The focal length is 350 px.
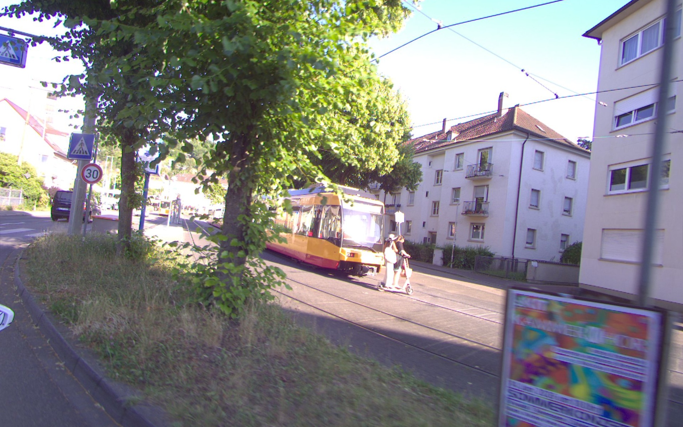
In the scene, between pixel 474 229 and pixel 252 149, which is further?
pixel 474 229

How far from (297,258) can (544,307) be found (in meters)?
9.15

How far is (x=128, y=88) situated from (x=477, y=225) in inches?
1181

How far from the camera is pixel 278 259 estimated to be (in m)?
16.8

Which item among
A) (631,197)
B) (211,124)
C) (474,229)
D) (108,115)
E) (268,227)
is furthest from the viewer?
(474,229)

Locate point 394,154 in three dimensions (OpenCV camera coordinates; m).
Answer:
(2.88, -3.69, 19.54)

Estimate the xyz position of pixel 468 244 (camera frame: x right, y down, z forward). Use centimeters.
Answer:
(1014, 166, 2844)

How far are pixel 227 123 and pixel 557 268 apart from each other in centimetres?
2298

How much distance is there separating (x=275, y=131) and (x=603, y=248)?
18.3 meters

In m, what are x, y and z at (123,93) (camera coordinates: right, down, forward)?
(-2.06, -1.17, 3.30)

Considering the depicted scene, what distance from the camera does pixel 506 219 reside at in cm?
2553

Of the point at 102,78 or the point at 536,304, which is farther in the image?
the point at 536,304

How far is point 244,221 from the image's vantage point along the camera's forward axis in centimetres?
452

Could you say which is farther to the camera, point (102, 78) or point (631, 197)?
point (631, 197)

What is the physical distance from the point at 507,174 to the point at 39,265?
26396 mm

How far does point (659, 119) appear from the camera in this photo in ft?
5.48

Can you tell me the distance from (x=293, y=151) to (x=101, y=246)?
598 cm

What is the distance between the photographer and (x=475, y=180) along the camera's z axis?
28.4 meters

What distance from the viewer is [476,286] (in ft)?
51.6

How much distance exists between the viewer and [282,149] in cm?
524

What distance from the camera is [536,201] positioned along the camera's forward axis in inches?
1063

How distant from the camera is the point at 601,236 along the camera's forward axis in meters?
17.0

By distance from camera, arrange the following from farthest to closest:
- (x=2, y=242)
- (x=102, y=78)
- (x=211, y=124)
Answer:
(x=2, y=242) → (x=211, y=124) → (x=102, y=78)
